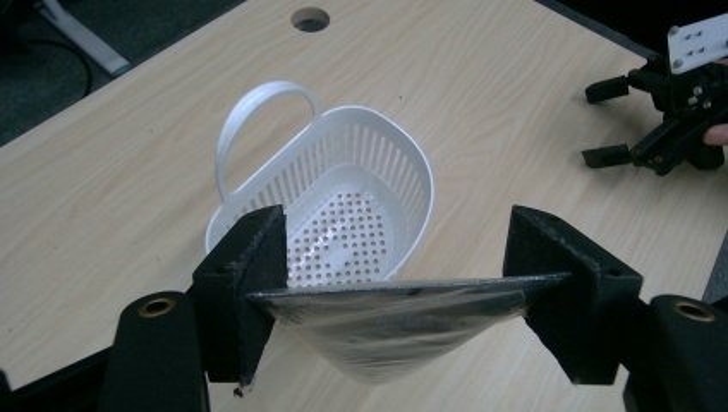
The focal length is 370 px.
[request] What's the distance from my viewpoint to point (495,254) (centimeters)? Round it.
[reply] 35 centimeters from the camera.
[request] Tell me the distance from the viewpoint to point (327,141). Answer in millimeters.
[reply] The camera is 298 millimeters from point (327,141).
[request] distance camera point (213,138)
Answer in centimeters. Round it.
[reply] It's about 38 centimeters away.
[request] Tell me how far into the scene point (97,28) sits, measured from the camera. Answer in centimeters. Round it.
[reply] Point (97,28) sits about 131 centimeters away.
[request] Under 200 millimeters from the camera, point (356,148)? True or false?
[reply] false
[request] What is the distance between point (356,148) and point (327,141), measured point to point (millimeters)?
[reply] They're about 30 millimeters apart.
